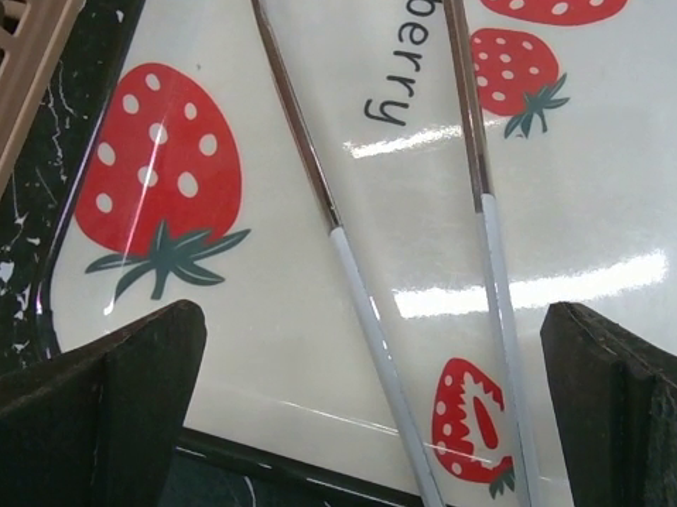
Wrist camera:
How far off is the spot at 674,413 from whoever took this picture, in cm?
Somewhere near 7.7cm.
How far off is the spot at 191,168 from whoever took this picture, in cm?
Somewhere near 23.1cm.
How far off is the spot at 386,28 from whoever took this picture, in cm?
Somewhere near 22.4cm.
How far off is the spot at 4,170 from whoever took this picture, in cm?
Somewhere near 24.9cm.
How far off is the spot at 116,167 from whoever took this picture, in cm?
Somewhere near 23.1cm.
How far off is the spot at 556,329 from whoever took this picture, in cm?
Somewhere near 13.5cm.
